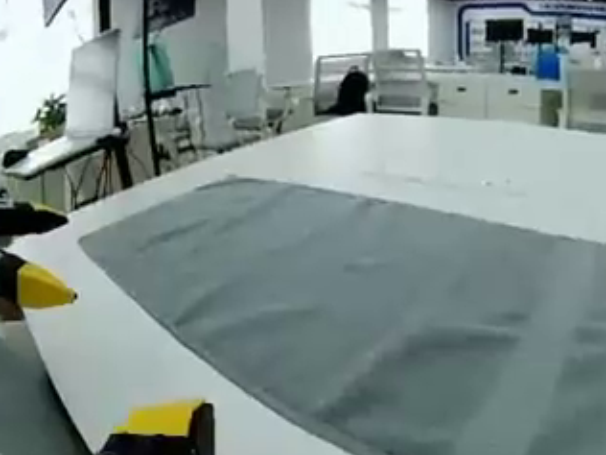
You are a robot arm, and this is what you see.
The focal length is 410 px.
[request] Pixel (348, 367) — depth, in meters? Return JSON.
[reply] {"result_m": 0.276}
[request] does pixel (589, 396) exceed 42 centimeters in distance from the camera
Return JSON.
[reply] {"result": false}
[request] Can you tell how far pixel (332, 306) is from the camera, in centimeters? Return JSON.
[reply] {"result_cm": 34.8}
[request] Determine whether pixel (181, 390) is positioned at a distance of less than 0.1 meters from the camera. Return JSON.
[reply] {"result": false}
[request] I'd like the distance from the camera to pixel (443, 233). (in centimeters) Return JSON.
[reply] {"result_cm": 44.5}
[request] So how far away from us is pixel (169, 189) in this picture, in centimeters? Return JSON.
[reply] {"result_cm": 78.8}
